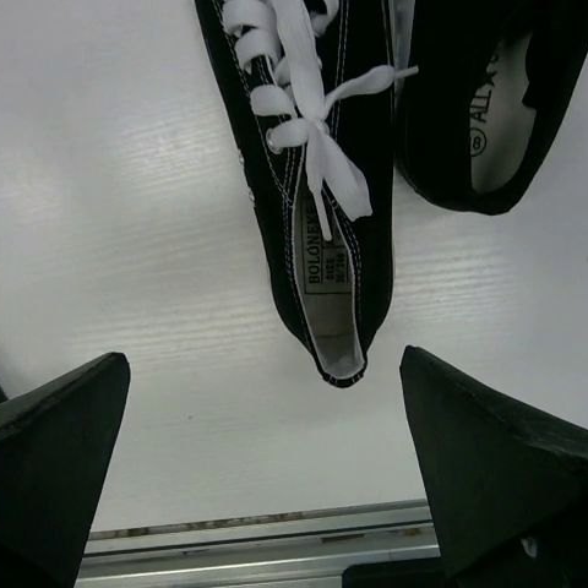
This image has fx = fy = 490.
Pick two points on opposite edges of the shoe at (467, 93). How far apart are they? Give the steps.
Real span: about 6.4 cm
Endpoints: (405, 82), (565, 111)
Span in pixels = sqrt((565 - 405)^2 + (111 - 82)^2) = 163 px
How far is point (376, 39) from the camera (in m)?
0.202
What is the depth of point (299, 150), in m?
0.174
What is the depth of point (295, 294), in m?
0.210
